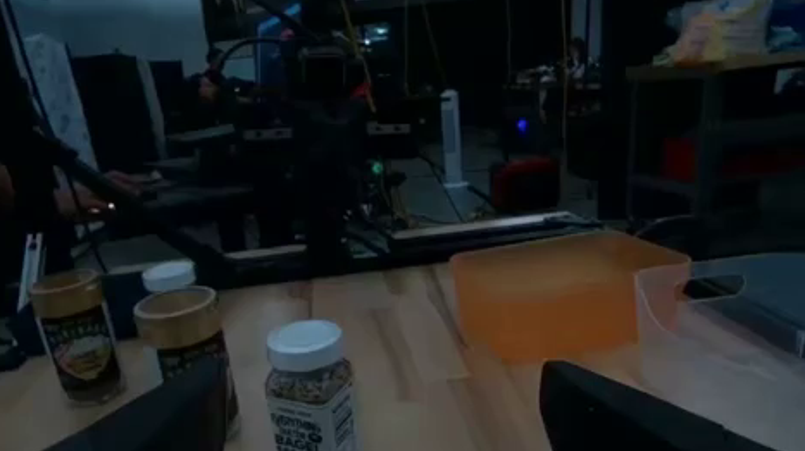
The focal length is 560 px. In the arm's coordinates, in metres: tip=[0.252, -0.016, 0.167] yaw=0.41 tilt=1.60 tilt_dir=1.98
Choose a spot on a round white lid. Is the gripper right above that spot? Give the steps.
Round white lid: at (307, 341)
Spot straight below the gripper: below the image
Gap right in the image ≈ -0.041 m
Gap up in the image ≈ 0.200 m
Image right, in the arm's axes = (cos(yaw), sin(yaw)) = (cos(0.41), sin(0.41)) = (0.917, 0.399)
Image up, in the arm's axes = (-sin(yaw), cos(yaw)) = (-0.399, 0.917)
Move = gap right × image right + gap up × image up = -0.041 × (0.917, 0.399) + 0.200 × (-0.399, 0.917) = (-0.117, 0.167) m
New position = tip + move = (0.252, -0.016) + (-0.117, 0.167) = (0.135, 0.151) m
Length of the move = √((-0.117)² + 0.167²) = 0.204 m
Lined up (within 0.02 m)? 0.204 ≥ 0.02, so no
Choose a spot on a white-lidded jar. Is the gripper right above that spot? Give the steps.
White-lidded jar: at (311, 403)
Spot straight below the gripper: below the image
Gap right in the image ≈ -0.043 m
Gap up in the image ≈ 0.184 m
Image right, in the arm's axes = (cos(yaw), sin(yaw)) = (cos(0.41), sin(0.41)) = (0.917, 0.399)
Image up, in the arm's axes = (-sin(yaw), cos(yaw)) = (-0.399, 0.917)
Move = gap right × image right + gap up × image up = -0.043 × (0.917, 0.399) + 0.184 × (-0.399, 0.917) = (-0.113, 0.152) m
New position = tip + move = (0.252, -0.016) + (-0.113, 0.152) = (0.139, 0.136) m
Length of the move = √((-0.113)² + 0.152²) = 0.189 m
Lined up (within 0.02 m)? 0.189 ≥ 0.02, so no
